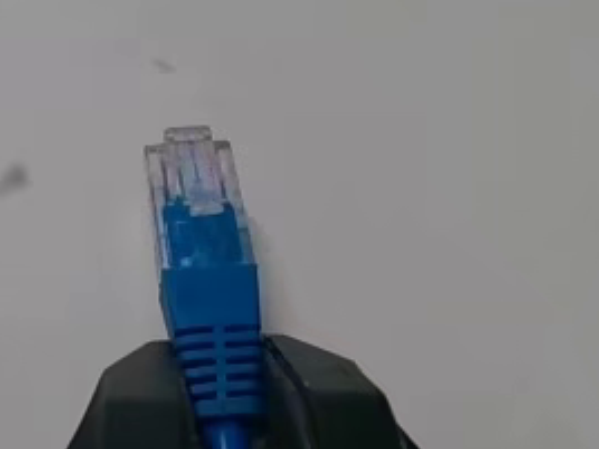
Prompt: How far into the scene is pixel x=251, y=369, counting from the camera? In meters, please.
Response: About 0.094 meters.

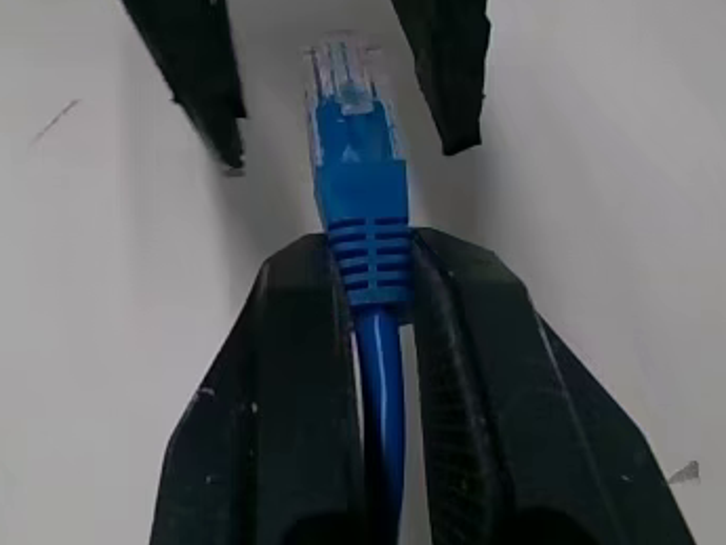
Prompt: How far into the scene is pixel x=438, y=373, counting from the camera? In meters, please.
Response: About 0.080 meters.

